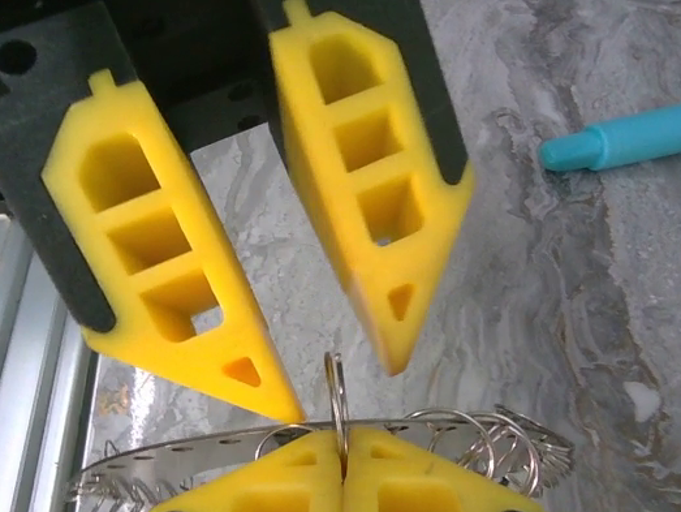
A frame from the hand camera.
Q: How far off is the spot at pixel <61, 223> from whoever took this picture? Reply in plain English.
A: Estimated at 7.8 cm.
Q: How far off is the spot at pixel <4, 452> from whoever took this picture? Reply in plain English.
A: Depth: 25.0 cm.
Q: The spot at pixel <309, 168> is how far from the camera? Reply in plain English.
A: Roughly 8.9 cm from the viewpoint.
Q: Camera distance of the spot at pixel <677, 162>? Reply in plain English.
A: Estimated at 36.1 cm.
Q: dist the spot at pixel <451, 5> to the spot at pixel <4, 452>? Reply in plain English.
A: I get 46.8 cm.
